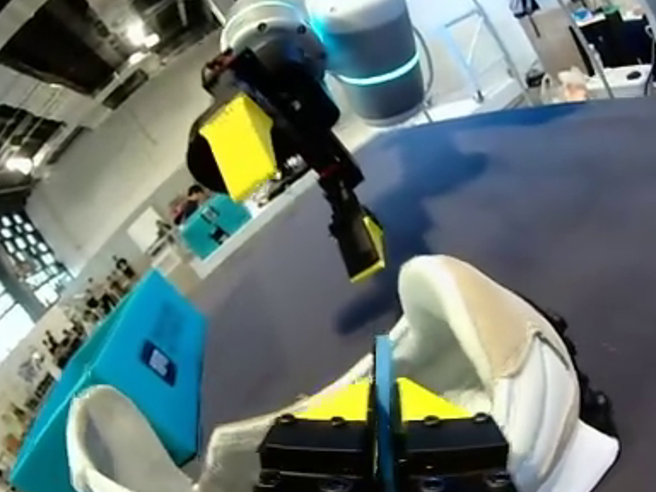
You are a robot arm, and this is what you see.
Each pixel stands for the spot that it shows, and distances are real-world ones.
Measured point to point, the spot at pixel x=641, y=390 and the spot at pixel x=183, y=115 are 749.0 cm apart.
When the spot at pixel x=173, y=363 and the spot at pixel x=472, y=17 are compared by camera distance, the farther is the spot at pixel x=472, y=17.
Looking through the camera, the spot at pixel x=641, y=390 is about 11.4 cm away.
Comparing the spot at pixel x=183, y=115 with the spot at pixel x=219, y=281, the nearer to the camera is the spot at pixel x=219, y=281.
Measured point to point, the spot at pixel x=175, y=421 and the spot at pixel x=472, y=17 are 351.8 cm apart.
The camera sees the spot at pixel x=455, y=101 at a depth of 327.2 cm.
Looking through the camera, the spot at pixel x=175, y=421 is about 33.6 cm away.
